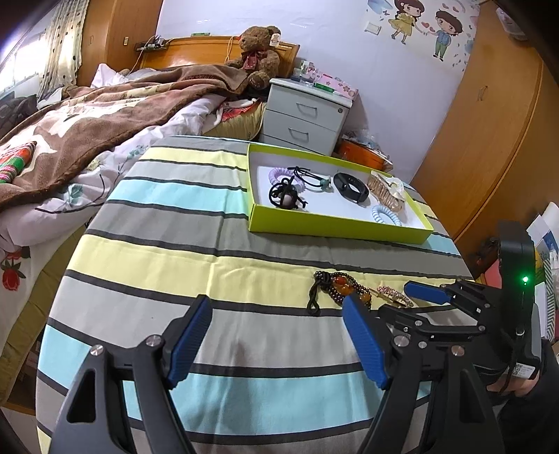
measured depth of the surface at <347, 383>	135 millimetres
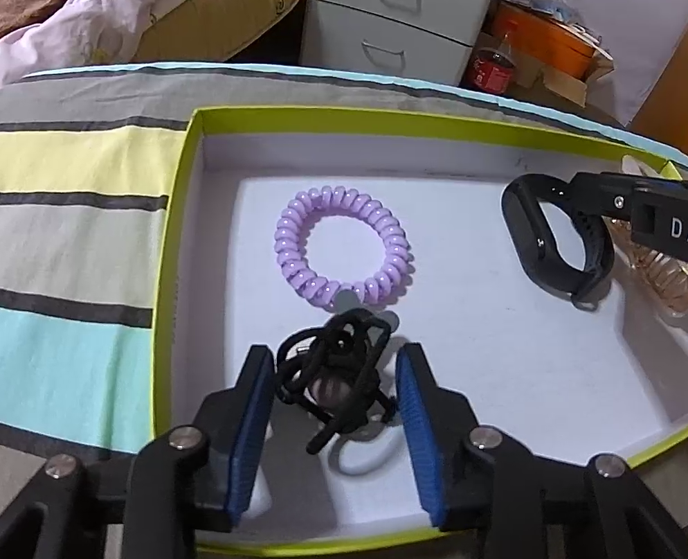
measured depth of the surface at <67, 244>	147 millimetres
